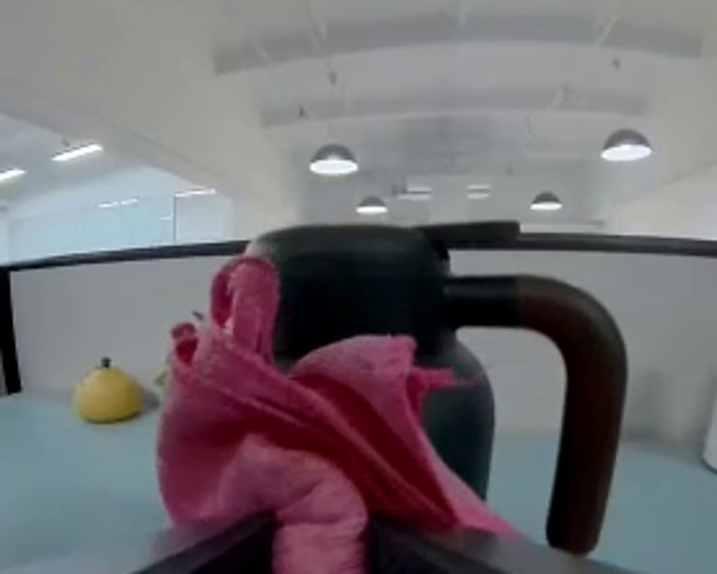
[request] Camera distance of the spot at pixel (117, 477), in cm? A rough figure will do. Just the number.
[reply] 34
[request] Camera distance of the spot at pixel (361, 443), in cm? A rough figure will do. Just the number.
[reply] 10
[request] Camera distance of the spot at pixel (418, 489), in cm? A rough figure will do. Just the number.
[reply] 10
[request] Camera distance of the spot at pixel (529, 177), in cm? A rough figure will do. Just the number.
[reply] 574
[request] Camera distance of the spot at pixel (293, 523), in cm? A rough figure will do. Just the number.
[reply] 9
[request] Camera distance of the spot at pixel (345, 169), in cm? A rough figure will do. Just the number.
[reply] 405
